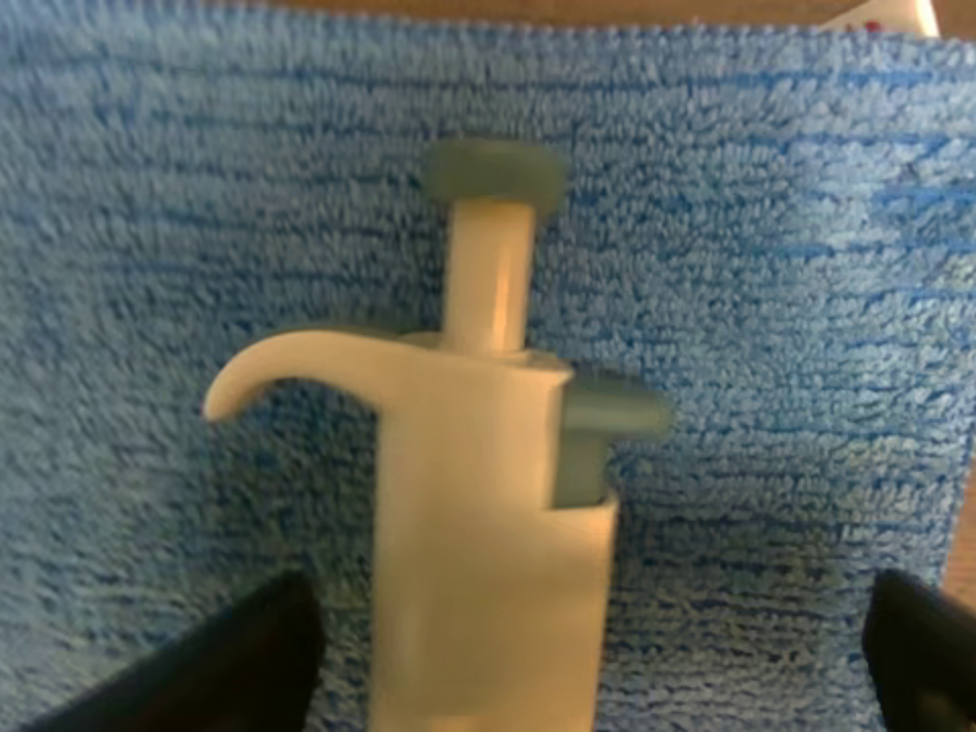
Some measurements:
The forward distance from the fingertips along the gripper's axis to the blue cloth @ (814, 306) is 2.4 centimetres.
The three-part move needed to put the fingertips on the pipette @ (489, 531) is 1.1 centimetres to the left, 2.0 centimetres up and 0.7 centimetres back.
Compared with the fingertips, the blue cloth @ (814, 306) sits off to the side by 3.4 centimetres to the right.
